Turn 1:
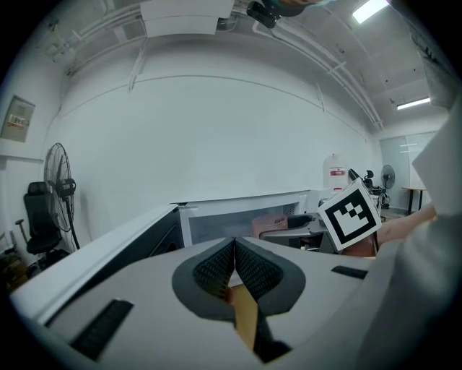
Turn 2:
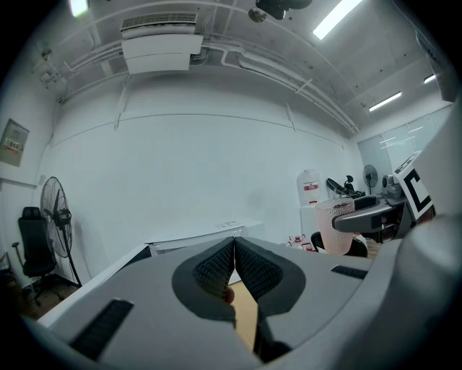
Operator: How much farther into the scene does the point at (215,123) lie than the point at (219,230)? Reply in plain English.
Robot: 800mm behind.
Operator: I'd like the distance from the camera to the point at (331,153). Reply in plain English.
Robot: 2048mm, roughly.
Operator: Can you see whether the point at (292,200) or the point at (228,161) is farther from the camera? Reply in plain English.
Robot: the point at (292,200)
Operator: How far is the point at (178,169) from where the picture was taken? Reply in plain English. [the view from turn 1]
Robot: Around 794mm.
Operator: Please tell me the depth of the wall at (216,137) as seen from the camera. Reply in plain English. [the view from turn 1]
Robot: It's roughly 856mm from the lens.
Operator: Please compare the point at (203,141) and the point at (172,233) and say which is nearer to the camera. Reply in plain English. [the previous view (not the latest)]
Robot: That's the point at (172,233).
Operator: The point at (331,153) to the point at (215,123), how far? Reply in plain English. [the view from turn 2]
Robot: It comes to 2756mm.
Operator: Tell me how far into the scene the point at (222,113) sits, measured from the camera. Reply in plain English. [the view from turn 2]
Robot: That's 1214mm.
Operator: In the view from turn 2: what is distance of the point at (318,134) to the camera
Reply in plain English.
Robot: The point at (318,134) sits about 1932mm away.
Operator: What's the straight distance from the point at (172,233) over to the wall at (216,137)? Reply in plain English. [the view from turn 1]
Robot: Somewhere around 861mm.
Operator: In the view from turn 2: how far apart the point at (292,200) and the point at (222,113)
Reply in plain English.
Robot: roughly 1436mm
